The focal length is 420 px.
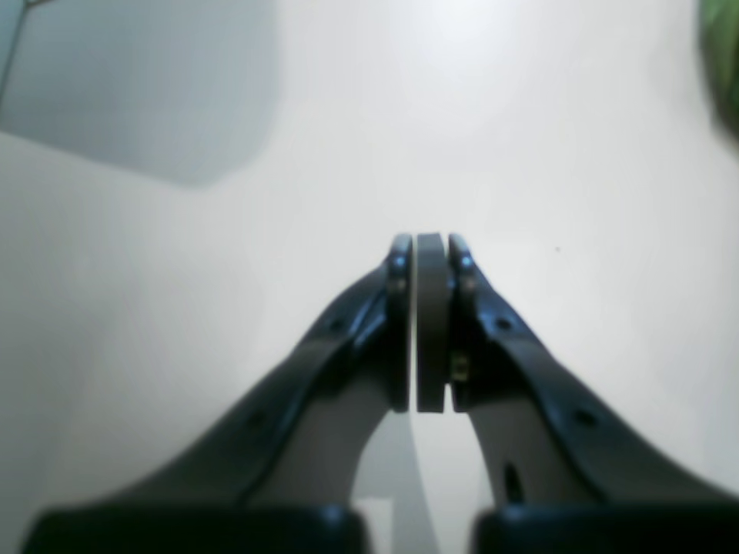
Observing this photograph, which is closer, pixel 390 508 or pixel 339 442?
pixel 339 442

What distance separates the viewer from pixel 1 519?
0.20 meters

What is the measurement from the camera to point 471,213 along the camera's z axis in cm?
20.6

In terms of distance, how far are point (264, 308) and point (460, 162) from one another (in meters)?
0.12

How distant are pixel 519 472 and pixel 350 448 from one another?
34mm

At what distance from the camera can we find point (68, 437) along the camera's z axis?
8.06 inches

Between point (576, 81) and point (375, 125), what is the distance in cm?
11.5

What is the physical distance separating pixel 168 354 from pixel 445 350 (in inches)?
6.26

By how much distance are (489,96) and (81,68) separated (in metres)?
0.27

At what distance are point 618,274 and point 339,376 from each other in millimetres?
161

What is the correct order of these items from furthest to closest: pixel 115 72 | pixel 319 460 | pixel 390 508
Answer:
1. pixel 115 72
2. pixel 390 508
3. pixel 319 460

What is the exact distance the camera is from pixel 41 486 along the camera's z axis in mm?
199

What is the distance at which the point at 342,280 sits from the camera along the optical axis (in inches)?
8.09

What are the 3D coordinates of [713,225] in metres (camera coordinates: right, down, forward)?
(0.164, -0.025, 0.179)

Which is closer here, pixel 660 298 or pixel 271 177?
pixel 660 298

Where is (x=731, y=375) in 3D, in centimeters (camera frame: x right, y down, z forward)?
(15.2, 4.1, 15.6)

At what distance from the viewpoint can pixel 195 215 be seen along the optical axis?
0.24 metres

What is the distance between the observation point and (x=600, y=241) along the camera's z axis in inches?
7.42

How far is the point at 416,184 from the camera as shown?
8.53 inches

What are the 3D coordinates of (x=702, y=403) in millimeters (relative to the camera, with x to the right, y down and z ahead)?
(137, 52, 154)

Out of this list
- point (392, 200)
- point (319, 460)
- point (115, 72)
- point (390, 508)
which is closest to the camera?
point (319, 460)

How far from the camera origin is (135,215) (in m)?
0.24

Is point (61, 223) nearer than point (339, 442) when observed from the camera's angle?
No
